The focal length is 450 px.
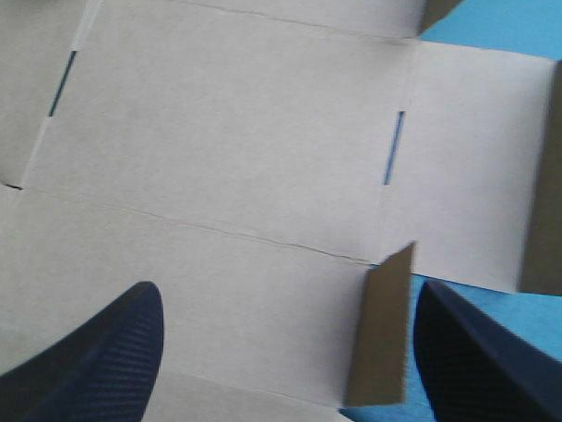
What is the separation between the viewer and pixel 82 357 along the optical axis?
8.4cm

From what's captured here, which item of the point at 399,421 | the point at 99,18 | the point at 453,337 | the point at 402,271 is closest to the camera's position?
the point at 453,337

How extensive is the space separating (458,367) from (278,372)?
0.252 meters

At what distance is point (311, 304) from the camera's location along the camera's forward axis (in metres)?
0.338

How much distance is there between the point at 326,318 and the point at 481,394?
0.829 ft

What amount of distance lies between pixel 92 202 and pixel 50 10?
6.98 inches

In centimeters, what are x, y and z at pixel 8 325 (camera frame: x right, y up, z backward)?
(-20.1, -8.4, -34.3)

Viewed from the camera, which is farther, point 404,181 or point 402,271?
point 404,181

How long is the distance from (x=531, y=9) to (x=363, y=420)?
0.342 meters

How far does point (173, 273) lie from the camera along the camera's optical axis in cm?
34.6

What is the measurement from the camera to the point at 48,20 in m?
0.389

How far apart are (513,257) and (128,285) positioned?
0.285 m

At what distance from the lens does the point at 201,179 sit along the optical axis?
14.07 inches

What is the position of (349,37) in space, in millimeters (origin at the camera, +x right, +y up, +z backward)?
(56, 143, -371)

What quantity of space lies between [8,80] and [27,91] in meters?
0.020

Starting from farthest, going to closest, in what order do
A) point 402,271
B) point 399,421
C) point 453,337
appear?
point 399,421, point 402,271, point 453,337

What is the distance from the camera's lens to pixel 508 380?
7.7 cm

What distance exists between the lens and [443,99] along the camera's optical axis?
1.177ft

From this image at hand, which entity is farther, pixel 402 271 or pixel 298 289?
pixel 298 289

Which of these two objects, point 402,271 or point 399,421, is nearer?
point 402,271

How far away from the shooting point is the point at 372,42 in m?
0.370

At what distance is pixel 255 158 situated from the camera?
35.8 cm

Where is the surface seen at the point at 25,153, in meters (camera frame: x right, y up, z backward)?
(-0.205, 0.046, -0.368)
